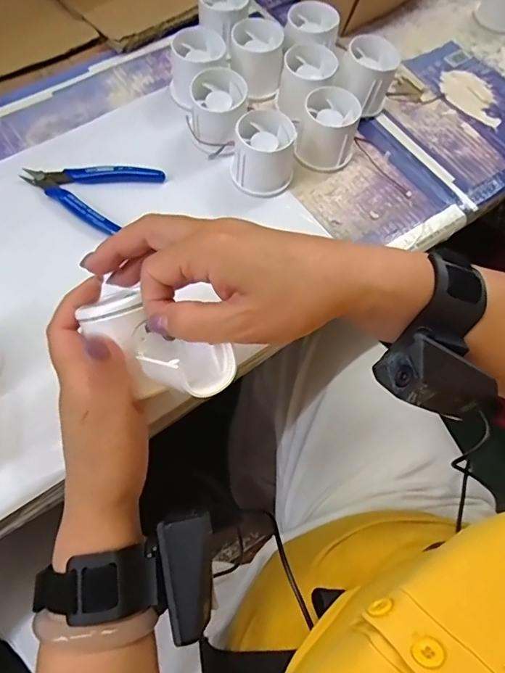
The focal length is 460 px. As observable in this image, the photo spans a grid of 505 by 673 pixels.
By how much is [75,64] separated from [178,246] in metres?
0.37

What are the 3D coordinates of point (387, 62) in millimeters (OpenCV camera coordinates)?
(133, -269, 455)

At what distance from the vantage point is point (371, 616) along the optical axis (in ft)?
0.72

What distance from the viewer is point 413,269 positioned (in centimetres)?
24.3

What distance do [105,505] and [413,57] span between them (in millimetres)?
569

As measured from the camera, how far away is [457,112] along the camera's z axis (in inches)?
19.26

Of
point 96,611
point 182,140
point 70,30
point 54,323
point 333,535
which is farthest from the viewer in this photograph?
point 70,30

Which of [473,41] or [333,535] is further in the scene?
[473,41]

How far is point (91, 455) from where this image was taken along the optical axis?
0.26 meters

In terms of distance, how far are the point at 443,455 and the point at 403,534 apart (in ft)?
0.38

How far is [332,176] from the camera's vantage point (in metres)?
0.44

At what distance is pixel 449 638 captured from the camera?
0.20 m

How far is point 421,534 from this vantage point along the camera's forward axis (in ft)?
1.21

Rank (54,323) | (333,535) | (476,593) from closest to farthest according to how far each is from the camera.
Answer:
(476,593) → (54,323) → (333,535)

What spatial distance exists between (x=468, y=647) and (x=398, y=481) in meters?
0.26

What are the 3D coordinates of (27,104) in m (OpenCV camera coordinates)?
(-0.225, -0.232, 0.463)

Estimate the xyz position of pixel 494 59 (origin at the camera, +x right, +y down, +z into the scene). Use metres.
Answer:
(0.278, -0.319, 0.532)

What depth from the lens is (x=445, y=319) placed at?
255 mm

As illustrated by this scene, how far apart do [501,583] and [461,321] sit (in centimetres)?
12.9

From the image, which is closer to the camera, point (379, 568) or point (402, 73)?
point (379, 568)

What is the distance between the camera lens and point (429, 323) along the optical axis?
0.26 m

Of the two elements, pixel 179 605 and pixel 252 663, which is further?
pixel 252 663

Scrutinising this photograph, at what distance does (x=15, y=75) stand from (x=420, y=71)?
43.5cm
